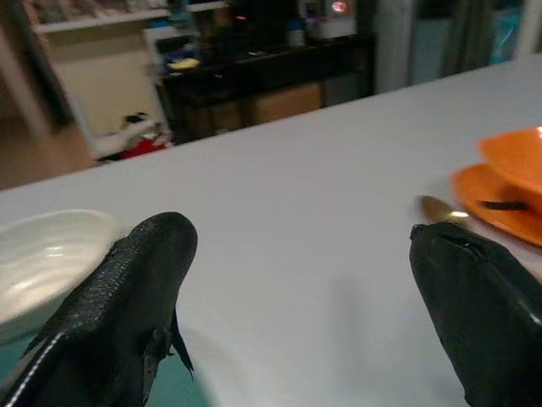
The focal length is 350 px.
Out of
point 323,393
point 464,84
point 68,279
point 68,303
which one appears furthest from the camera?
point 464,84

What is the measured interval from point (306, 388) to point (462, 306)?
190 mm

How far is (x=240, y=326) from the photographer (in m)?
0.289

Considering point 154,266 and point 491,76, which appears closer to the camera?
point 154,266

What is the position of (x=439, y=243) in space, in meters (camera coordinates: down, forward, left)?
(0.010, 0.085, -0.040)

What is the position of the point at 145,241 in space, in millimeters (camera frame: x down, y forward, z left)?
(8, 76, 29)

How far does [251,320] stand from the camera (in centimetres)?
29.3

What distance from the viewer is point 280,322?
0.940 feet

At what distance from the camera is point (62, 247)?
1.145 ft

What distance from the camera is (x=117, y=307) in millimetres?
61

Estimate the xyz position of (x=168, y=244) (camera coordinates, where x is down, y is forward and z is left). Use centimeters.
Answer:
(1.0, 8.1, 2.6)

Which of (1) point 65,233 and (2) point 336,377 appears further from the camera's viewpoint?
(1) point 65,233

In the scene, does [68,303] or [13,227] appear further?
[13,227]

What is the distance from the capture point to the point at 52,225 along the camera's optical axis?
0.358 m

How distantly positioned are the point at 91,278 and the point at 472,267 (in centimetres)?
7.6

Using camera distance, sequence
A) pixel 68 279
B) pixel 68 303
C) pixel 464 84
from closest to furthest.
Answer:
pixel 68 303
pixel 68 279
pixel 464 84

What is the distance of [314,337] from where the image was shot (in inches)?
10.66

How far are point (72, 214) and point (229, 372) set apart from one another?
0.237 metres

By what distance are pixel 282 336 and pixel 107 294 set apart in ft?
0.769

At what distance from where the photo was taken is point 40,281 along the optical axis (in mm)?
338

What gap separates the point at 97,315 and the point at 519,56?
163.9 centimetres

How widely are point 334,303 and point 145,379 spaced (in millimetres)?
246

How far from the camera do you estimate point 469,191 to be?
38.0cm
